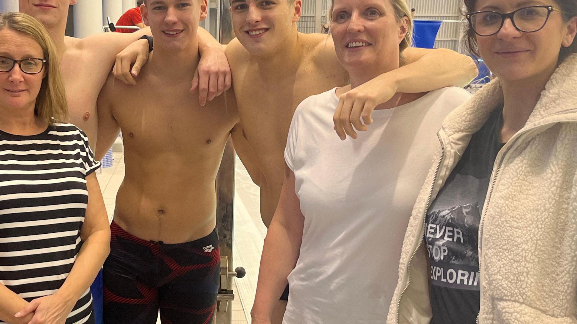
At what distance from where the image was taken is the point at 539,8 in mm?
1207

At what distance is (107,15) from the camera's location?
488 inches

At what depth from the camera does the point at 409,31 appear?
180 centimetres

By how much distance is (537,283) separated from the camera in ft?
3.74

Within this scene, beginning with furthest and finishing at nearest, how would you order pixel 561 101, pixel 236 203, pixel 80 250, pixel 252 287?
pixel 236 203, pixel 252 287, pixel 80 250, pixel 561 101

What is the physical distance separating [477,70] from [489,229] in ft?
2.99

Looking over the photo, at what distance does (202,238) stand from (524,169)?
1743 millimetres

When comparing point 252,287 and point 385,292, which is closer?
point 385,292

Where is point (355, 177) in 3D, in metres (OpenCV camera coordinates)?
(0.18, 0.04, 1.58)

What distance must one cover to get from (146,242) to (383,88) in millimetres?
1470

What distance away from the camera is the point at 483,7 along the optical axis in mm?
1266

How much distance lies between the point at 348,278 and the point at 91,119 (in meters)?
1.49

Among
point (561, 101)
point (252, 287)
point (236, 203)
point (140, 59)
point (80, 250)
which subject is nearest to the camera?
point (561, 101)

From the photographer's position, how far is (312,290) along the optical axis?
66.7 inches

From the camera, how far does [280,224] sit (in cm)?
192

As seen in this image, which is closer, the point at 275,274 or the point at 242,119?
the point at 275,274

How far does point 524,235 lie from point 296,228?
86 cm

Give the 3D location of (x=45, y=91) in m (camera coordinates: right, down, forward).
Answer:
(-0.84, -0.24, 1.85)

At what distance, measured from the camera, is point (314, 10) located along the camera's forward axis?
24051 mm

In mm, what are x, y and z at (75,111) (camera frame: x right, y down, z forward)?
(-964, -227, 2419)

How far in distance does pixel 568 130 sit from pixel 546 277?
29cm

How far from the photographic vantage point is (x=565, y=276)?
3.64 feet
